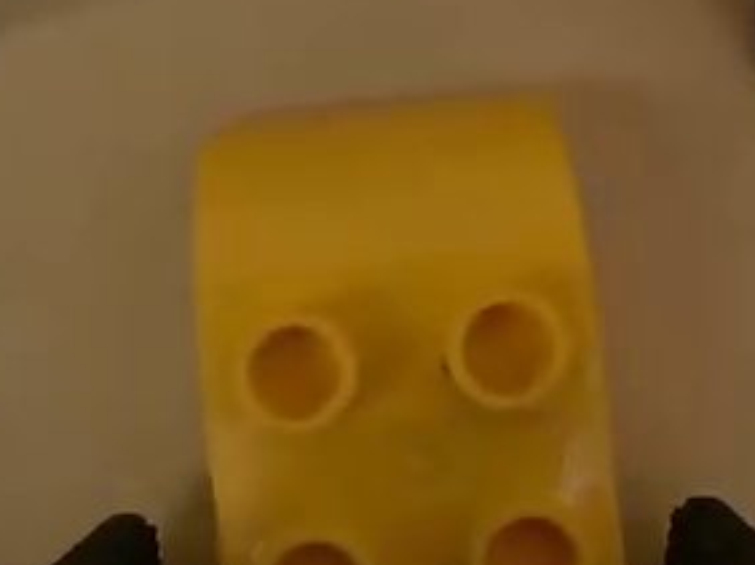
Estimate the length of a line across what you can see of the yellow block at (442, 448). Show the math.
Real size ≈ 3.1 cm
Edges: (211, 473), (610, 431)
Size in pixels = √((610 - 211)² + (473 - 431)²) = 401 px
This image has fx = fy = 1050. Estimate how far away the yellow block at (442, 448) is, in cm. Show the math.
Distance = focal length × real size / size in pixels = 1050 × 3.1 / 401 = 8.1 cm
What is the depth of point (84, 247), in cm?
10.5
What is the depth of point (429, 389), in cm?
8.1
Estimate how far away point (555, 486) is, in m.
0.080
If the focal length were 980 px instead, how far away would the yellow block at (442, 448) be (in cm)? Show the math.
Distance = focal length × real size / size in pixels = 980 × 3.1 / 401 = 7.6 cm
